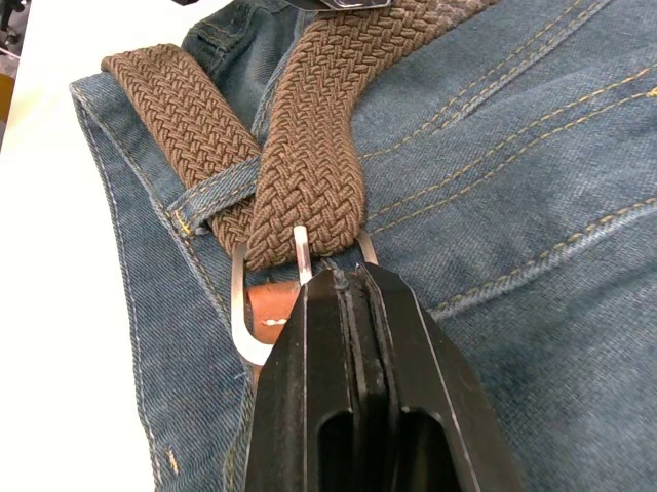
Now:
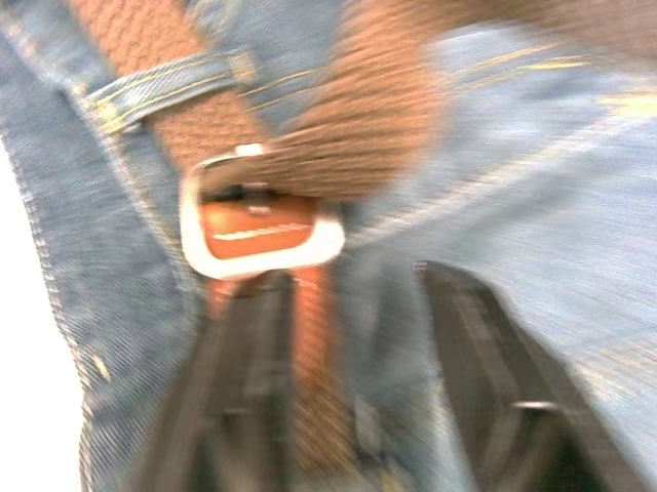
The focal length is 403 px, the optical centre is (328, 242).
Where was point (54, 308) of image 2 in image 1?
[139, 399]
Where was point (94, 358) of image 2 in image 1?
[167, 451]
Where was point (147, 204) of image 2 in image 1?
[217, 299]
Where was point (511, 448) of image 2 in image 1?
on the gripper
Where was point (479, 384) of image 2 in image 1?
on the gripper
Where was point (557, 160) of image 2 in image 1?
out of view
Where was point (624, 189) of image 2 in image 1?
out of view
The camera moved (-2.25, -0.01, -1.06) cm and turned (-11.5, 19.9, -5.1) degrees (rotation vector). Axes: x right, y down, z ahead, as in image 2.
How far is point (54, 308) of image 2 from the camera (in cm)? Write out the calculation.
Same point in image 1: (139, 399)
Lens distortion: small
Without the rotation = (139, 399) rotated by (11.5, -19.9, 5.1) degrees = (-69, 313)
Disparity in x = -69 - 54 = -123 px
Pixels from centre = -69 - 328 = -397 px
Depth = (focal length * move right - pixels from centre * move ahead) / disparity = (403 * (-2.25) - (-397) * (-1.06)) / (-123) = (-906.75 - 420.82) / (-123) = -1327.57 / (-123) = 10.8 cm
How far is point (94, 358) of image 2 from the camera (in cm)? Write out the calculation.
Same point in image 1: (167, 451)
Lens distortion: small
Without the rotation = (167, 451) rotated by (11.5, -19.9, 5.1) degrees = (-24, 369)
Disparity in x = -24 - 94 = -118 px
Pixels from centre = -24 - 328 = -352 px
Depth = (focal length * move right - pixels from centre * move ahead) / disparity = (403 * (-2.25) - (-352) * (-1.06)) / (-118) = (-906.75 - 373.12) / (-118) = -1279.87 / (-118) = 10.8 cm
